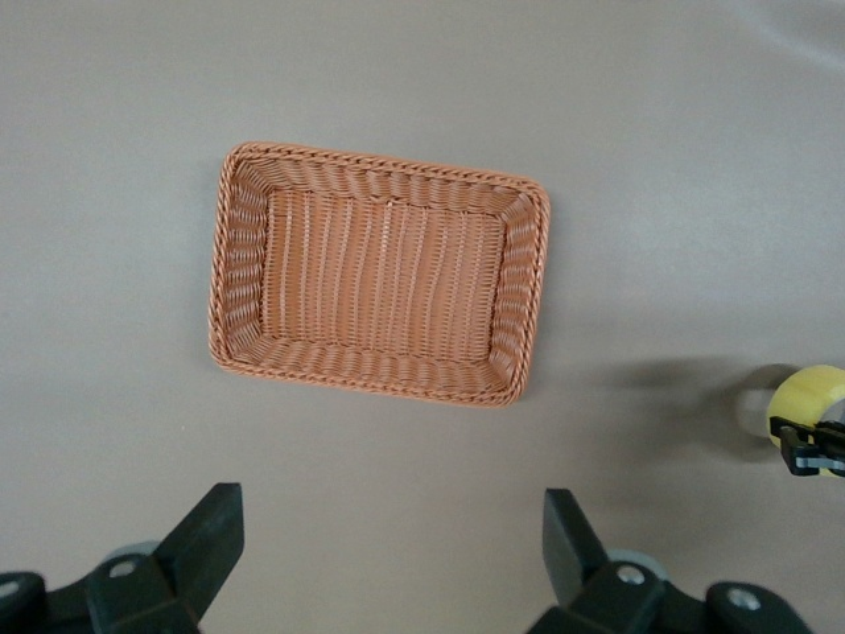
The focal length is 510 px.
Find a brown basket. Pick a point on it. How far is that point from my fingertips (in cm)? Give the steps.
Where the fingertips would meet: pixel (394, 516), depth ≈ 16.4 cm
Brown basket: pixel (374, 274), depth ≈ 59.2 cm
Forward = object depth − fingertip depth = 59.2 − 16.4 = 42.8 cm
Right of the fingertips ≈ -5.0 cm
Down from the fingertips ≈ -11.8 cm
Distance = √(forward² + right² + down²) = √(42.8² + (-5.0)² + (-11.8)²) = 44.7 cm
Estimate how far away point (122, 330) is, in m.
0.608
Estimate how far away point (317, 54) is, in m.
0.574
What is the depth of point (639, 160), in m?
0.585
